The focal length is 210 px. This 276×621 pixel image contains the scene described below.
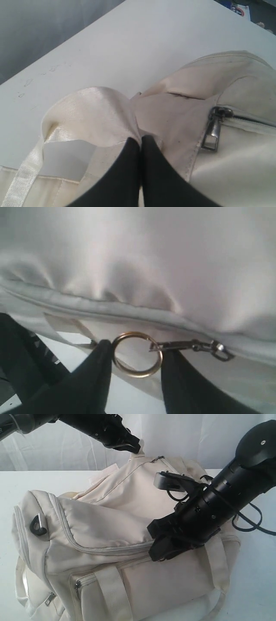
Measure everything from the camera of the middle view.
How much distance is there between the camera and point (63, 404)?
2.42 inches

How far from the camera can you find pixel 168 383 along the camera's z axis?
0.078 metres

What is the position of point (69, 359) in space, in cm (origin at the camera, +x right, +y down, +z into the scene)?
(-11.1, 9.3, 34.6)

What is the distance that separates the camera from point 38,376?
417mm

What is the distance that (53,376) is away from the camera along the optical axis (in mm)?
393

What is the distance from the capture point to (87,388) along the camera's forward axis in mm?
71

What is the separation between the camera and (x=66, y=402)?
0.063 m

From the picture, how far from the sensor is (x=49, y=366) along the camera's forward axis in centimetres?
40.3

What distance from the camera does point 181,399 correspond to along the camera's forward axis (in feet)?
0.222

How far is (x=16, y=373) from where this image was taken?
455 millimetres
